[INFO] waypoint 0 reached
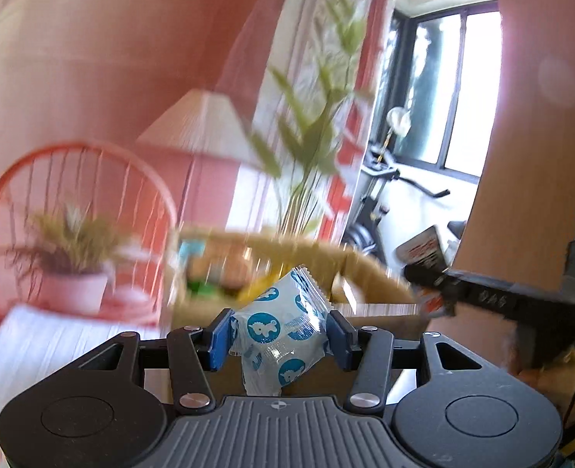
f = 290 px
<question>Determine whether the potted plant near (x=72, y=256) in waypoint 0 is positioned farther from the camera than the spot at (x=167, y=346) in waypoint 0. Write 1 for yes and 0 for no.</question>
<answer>1</answer>
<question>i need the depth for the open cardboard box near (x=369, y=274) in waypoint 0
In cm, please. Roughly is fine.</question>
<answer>42</answer>
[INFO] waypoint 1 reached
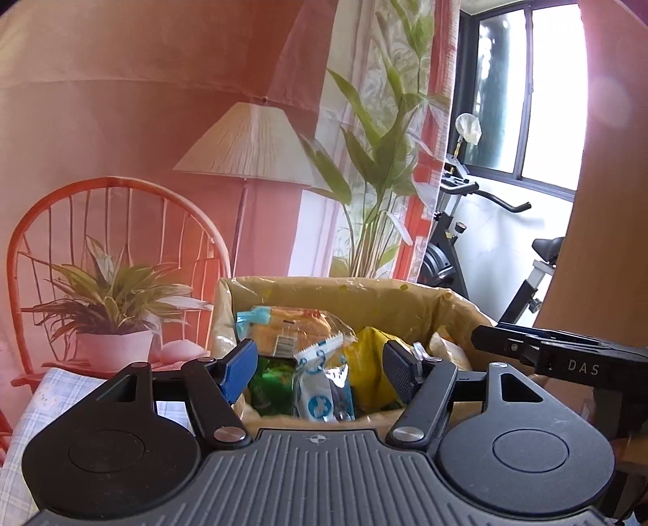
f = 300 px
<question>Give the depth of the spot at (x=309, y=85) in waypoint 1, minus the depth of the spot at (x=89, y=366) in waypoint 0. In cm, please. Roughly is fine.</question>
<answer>37</answer>
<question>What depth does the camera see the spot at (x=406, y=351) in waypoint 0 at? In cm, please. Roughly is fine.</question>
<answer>9</answer>
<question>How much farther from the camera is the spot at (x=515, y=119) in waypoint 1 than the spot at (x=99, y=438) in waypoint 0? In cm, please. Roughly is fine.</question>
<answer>125</answer>
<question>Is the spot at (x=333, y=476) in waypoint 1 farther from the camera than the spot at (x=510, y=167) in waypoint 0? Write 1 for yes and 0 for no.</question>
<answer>0</answer>
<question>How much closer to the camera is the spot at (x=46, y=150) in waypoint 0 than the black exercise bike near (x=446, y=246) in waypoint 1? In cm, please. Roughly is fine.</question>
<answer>99</answer>
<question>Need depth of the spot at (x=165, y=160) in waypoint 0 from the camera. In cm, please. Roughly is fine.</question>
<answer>49</answer>
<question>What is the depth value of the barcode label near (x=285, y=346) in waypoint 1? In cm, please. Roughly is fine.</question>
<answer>25</answer>
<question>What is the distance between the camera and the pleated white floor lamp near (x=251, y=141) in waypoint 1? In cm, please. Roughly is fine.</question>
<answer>43</answer>
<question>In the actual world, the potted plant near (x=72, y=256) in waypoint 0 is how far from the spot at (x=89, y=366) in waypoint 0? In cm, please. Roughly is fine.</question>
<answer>49</answer>
